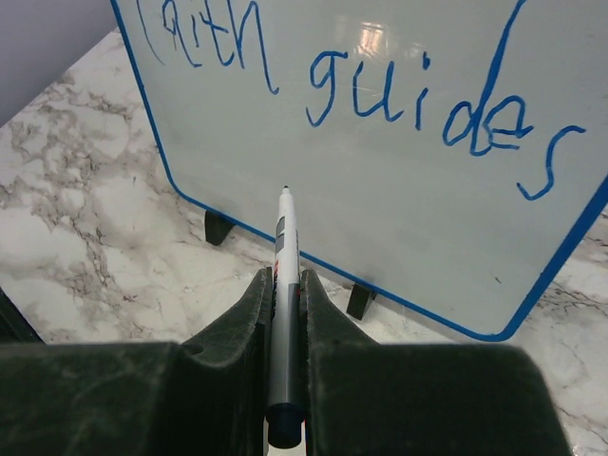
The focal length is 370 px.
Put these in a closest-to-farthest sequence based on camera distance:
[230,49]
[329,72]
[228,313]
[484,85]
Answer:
[228,313], [484,85], [329,72], [230,49]

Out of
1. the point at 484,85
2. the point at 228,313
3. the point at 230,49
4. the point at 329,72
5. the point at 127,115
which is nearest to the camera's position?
the point at 228,313

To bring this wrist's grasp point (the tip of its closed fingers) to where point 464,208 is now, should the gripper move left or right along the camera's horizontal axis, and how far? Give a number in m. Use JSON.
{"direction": "right", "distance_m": 0.084}

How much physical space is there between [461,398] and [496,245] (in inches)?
6.95

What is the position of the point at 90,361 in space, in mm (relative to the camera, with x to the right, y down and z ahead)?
(-20, 12, 34)

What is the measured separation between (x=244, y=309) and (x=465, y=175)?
0.409ft

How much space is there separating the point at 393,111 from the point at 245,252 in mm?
193

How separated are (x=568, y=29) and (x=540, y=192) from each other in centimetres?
6.3

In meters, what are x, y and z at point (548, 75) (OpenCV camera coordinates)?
(0.088, -0.057, 0.134)

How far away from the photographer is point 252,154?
25.5cm

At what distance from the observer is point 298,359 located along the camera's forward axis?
102mm

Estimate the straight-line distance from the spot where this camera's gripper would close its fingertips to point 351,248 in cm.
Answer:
11.3

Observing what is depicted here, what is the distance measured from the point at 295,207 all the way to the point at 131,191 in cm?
22.0

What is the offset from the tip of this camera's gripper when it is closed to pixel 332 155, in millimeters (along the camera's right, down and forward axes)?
(21, -63, 65)

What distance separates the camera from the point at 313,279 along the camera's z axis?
0.141 m

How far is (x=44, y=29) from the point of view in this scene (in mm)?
521

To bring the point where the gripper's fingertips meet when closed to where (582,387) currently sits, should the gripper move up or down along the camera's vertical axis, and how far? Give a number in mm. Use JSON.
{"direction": "down", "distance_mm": 78}

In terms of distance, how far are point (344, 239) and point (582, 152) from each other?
5.62 inches

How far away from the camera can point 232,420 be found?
63 millimetres

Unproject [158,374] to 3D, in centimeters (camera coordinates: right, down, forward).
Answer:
(-1.6, 1.5, 3.9)

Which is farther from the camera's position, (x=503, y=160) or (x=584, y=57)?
(x=503, y=160)

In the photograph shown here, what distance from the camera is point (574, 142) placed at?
142mm

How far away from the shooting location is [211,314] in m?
0.307

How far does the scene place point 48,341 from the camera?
13.00 inches

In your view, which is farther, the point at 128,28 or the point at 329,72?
the point at 128,28

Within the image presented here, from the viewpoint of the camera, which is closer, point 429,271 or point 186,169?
point 429,271

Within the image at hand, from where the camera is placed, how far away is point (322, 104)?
0.197 meters
